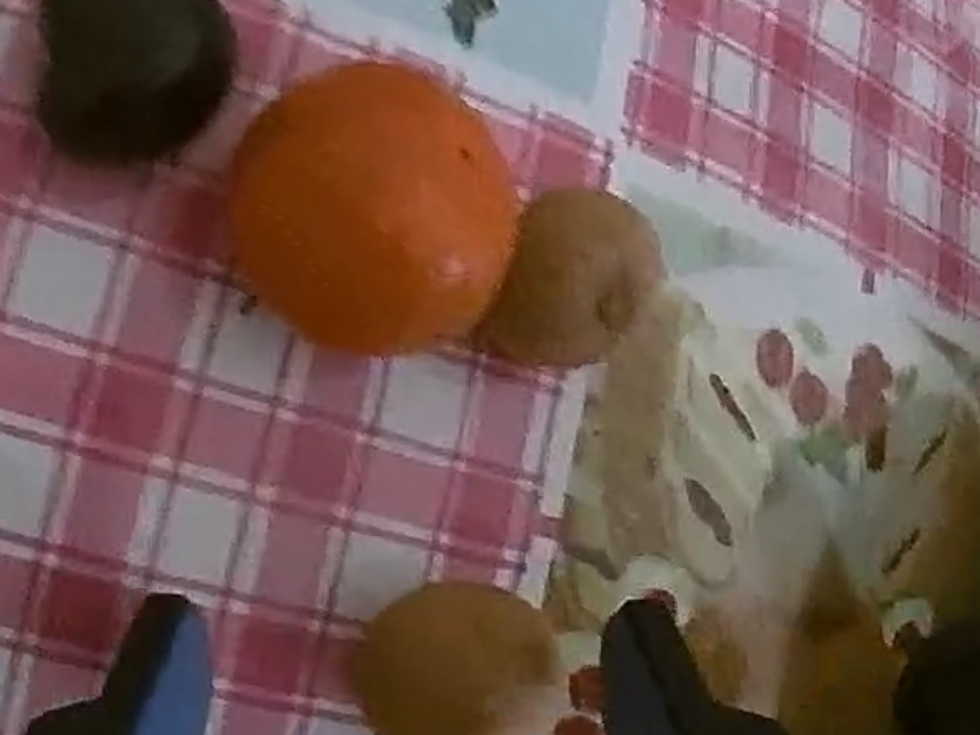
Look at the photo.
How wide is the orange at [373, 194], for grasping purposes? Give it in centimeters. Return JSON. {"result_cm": 3.3}
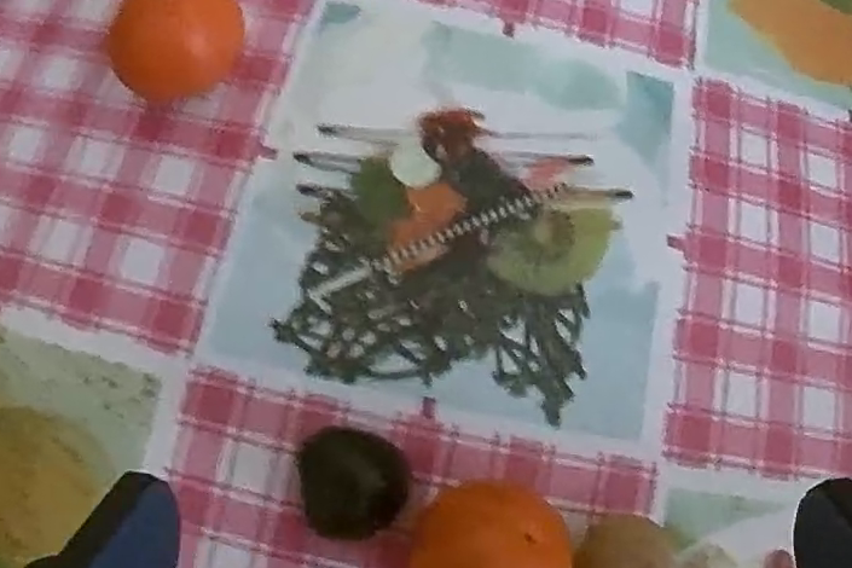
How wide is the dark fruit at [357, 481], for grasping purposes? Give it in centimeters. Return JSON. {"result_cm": 2.4}
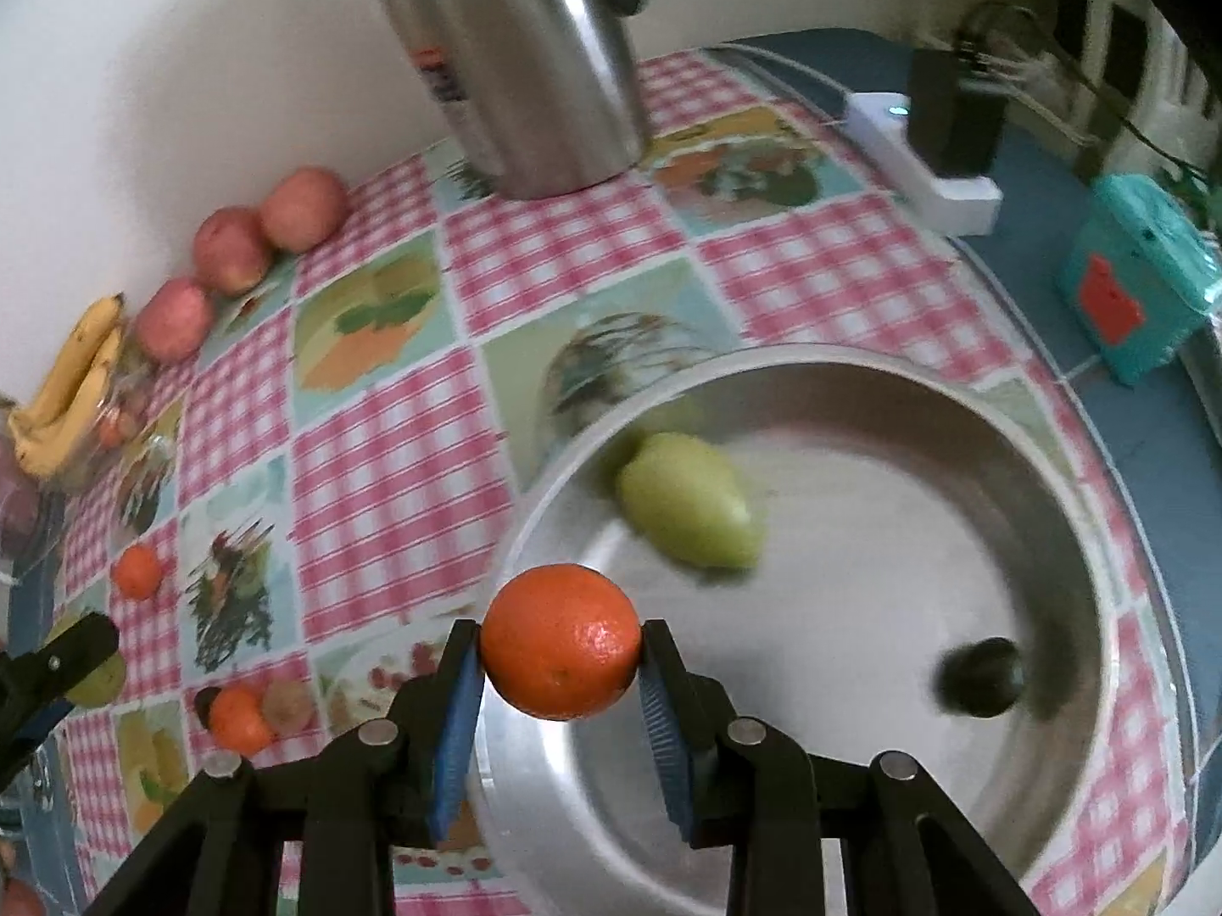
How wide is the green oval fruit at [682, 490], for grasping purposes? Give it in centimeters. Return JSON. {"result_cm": 3.7}
